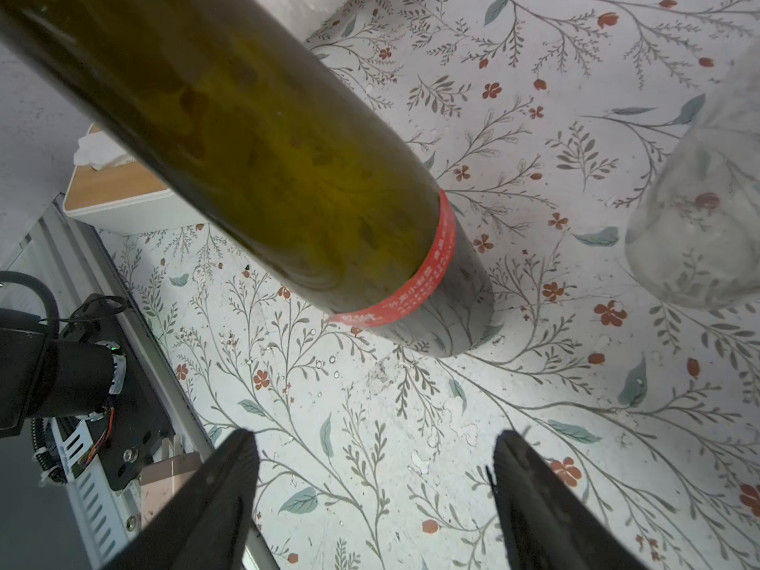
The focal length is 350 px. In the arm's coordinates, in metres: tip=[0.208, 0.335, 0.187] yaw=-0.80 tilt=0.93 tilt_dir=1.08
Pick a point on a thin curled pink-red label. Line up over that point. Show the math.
Thin curled pink-red label: pixel (416, 291)
Where the gripper would land: (471, 431)
Offset right in the image ≈ 0.003 m
Offset up in the image ≈ 0.053 m
Image right, in the arm's axes = (cos(yaw), sin(yaw)) = (cos(-0.80), sin(-0.80)) = (0.697, -0.717)
Image up, in the arm's axes = (-sin(yaw), cos(yaw)) = (0.717, 0.697)
Move = offset right × image right + offset up × image up = 0.003 × (0.697, -0.717) + 0.053 × (0.717, 0.697) = (0.040, 0.035) m
New position = tip + move = (0.208, 0.335) + (0.040, 0.035) = (0.248, 0.370) m
Distance to move = √(0.040² + 0.035²) = 0.053 m
Lined up before moving (within 0.02 m)? 0.053 ≥ 0.02, so no
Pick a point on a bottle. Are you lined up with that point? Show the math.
Bottle: pixel (130, 19)
Where the gripper would land: (471, 431)
Offset right in the image ≈ -0.028 m
Offset up in the image ≈ 0.080 m
Image right, in the arm's axes = (cos(yaw), sin(yaw)) = (cos(-0.80), sin(-0.80)) = (0.697, -0.717)
Image up, in the arm's axes = (-sin(yaw), cos(yaw)) = (0.717, 0.697)
Move = offset right × image right + offset up × image up = -0.028 × (0.697, -0.717) + 0.080 × (0.717, 0.697) = (0.038, 0.076) m
New position = tip + move = (0.208, 0.335) + (0.038, 0.076) = (0.246, 0.411) m
Distance to move = √(0.038² + 0.076²) = 0.085 m
Lined up (within 0.02 m)? 0.085 ≥ 0.02, so no
